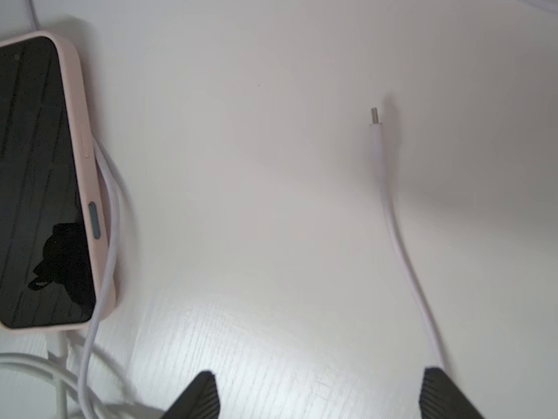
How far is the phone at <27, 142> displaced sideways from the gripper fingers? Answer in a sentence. Measured left/right from the fingertips, the phone at <27, 142> sits 170mm to the left.
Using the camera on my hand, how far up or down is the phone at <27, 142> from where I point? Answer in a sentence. Looking through the wrist camera, the vertical separation between the gripper's forward line and the phone at <27, 142> is 27mm up.
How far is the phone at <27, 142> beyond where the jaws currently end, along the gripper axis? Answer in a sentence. For the fingertips to be even with the phone at <27, 142>, the arm must advance 123mm.
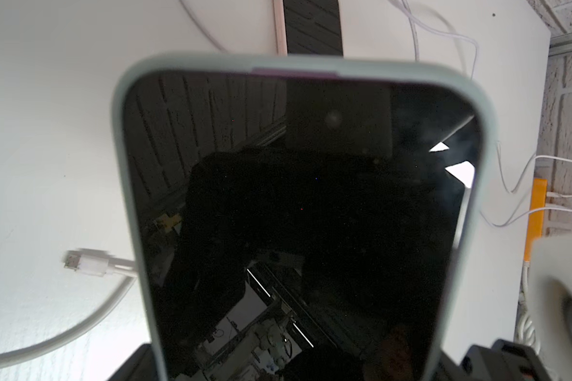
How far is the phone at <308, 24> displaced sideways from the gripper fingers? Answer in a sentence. Measured left/right from the fingertips, the phone at <308, 24> sits 17mm to the right.
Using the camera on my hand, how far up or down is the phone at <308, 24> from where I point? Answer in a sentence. Looking through the wrist camera, the vertical separation between the gripper's forward line and the phone at <308, 24> is 64mm up.
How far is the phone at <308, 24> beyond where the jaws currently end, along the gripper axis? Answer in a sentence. For the fingertips to be even with the phone at <308, 24>, the arm must advance 268mm.
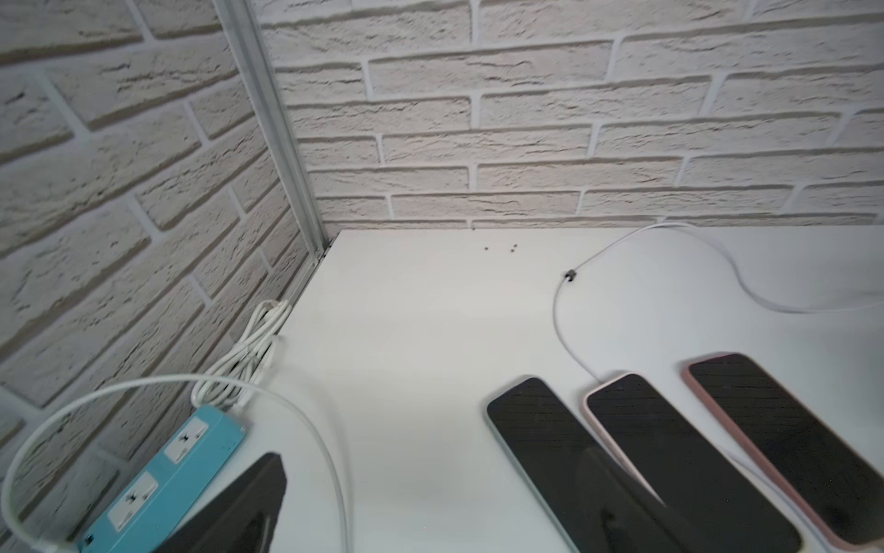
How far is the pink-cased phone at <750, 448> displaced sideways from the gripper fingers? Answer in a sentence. Measured left/right from the fingertips, the pink-cased phone at <750, 448> sits 273mm to the right.
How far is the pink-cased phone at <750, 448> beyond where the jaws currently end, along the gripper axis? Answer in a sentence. For the fingertips to be even with the pink-cased phone at <750, 448>, the arm must advance 117mm.
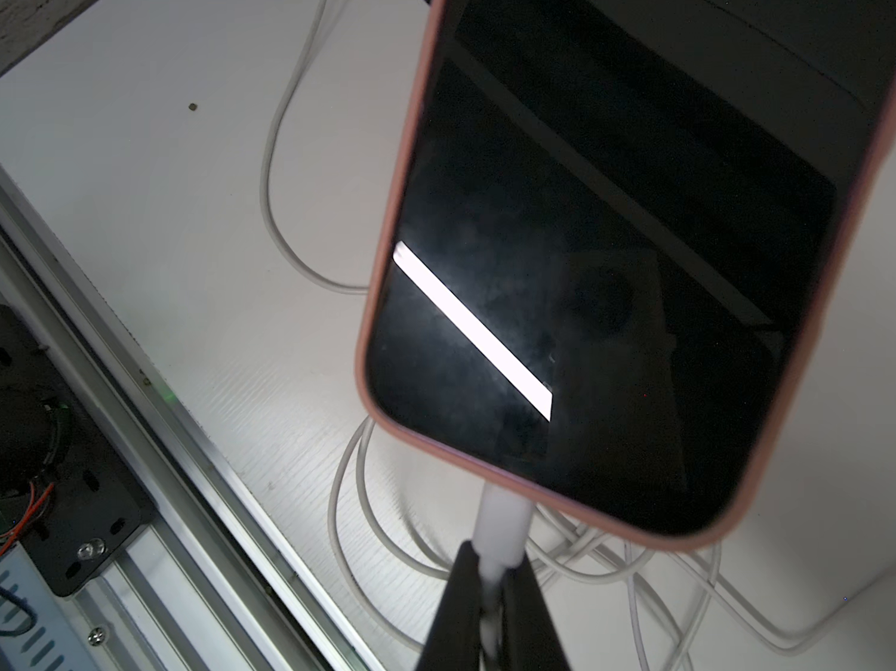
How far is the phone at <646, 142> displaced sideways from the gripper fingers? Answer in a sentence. Measured left/right from the fingertips, the phone sits 26mm to the right.
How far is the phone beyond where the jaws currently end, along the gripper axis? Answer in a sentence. For the fingertips to be even with the phone, the arm must advance 14mm.
